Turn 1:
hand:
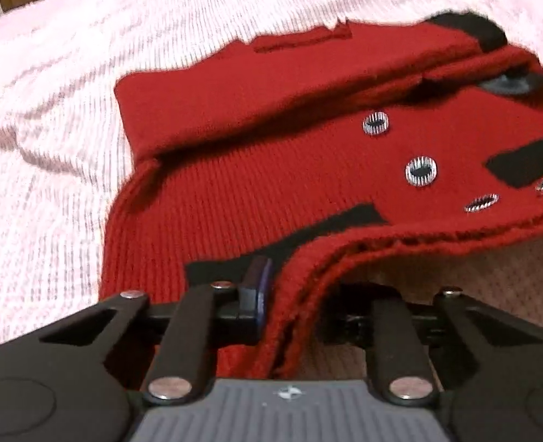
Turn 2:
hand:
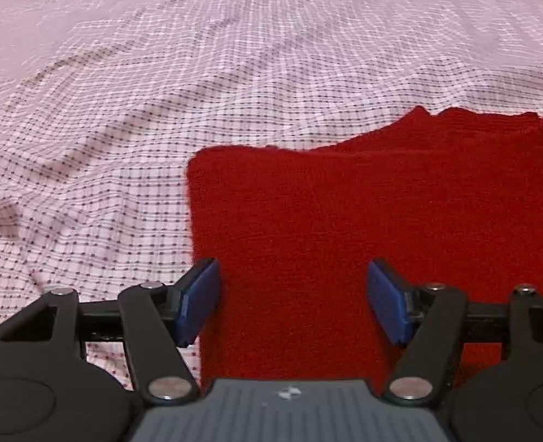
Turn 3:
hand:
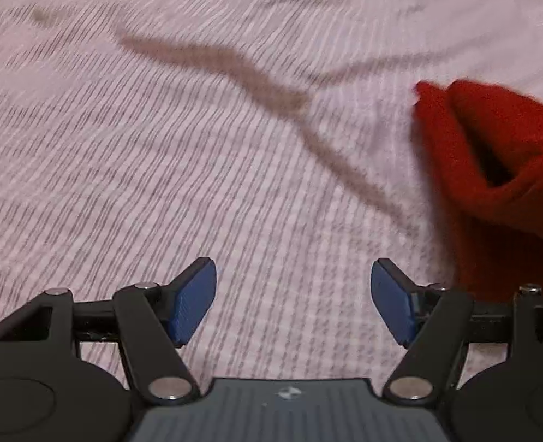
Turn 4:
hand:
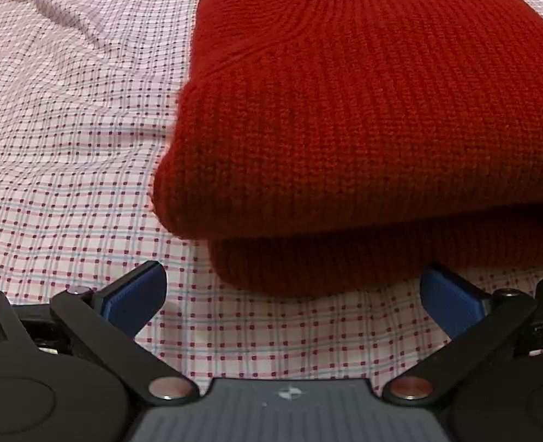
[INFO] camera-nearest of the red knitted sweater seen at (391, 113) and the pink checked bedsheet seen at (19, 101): the red knitted sweater
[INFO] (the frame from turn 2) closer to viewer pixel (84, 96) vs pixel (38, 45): pixel (84, 96)
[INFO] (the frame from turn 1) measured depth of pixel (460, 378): 7 cm
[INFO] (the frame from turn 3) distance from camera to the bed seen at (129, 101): 32 cm
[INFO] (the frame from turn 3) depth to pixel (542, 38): 52 cm
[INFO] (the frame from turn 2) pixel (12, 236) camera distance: 22 cm
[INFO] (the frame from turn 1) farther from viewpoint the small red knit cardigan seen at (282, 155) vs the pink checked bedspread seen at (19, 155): the pink checked bedspread
